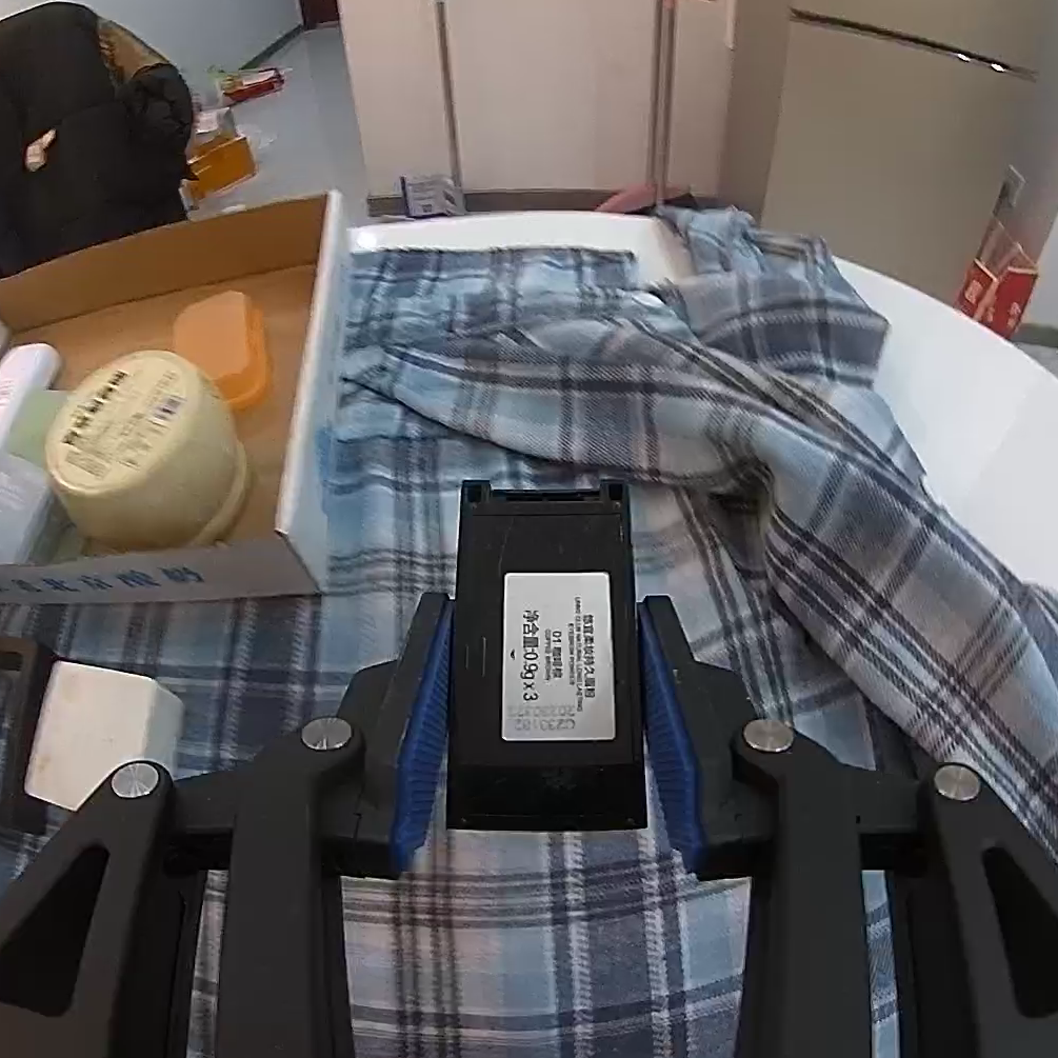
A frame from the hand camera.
Which direction, right or left, would you tug the white block at 98,719 to get it farther from the middle of the image?

Left

If the white label at 560,676 is nudged a bit to the left in the camera view, does the horizontal gap between it and the white block at 98,719 shrink?

Yes

